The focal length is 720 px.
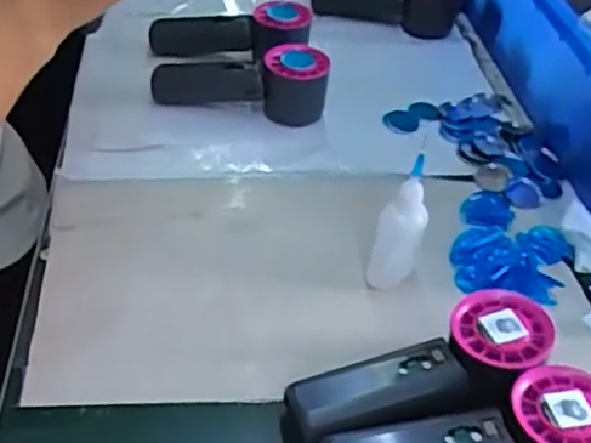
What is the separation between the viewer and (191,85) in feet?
2.17

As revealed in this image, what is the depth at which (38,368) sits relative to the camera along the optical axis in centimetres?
43.1

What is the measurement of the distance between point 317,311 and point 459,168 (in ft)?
0.72

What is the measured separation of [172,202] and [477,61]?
0.39 m

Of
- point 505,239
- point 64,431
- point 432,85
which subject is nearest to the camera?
point 64,431

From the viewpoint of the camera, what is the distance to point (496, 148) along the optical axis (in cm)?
64.8

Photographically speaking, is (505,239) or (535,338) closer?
(535,338)

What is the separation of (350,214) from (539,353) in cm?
19.4

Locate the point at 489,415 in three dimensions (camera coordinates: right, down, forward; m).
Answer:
(0.104, 0.105, 0.393)

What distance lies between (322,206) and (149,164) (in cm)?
14.9

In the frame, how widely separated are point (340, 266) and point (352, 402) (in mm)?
131

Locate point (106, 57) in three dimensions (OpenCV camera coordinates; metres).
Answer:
(-0.193, -0.167, 0.729)

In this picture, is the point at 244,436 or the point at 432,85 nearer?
the point at 244,436

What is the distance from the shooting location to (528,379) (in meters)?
0.40

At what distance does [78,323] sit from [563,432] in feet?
0.97

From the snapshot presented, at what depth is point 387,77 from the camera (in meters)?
0.73

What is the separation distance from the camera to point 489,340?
16.58 inches

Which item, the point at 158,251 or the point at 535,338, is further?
the point at 158,251

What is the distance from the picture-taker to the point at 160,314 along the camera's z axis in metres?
0.47

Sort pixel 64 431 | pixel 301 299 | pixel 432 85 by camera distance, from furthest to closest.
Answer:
pixel 432 85 > pixel 301 299 > pixel 64 431

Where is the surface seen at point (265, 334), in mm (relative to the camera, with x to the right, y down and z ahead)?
(-20, 74, 468)

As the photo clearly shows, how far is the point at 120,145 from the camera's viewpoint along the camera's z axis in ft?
2.01

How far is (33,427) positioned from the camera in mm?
405
